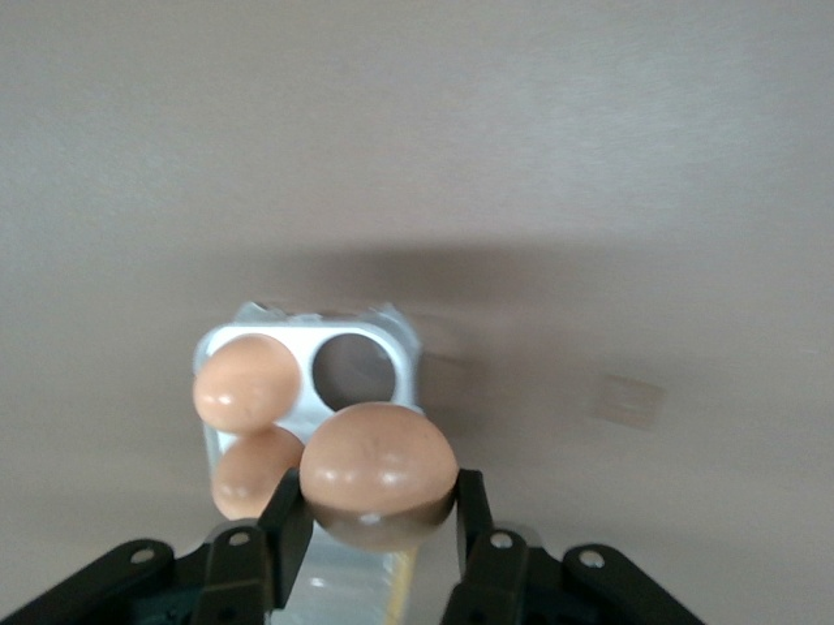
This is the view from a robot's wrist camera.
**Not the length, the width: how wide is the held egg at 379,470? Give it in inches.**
1.7 in.

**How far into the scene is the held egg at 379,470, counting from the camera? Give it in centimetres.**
13.3 cm.

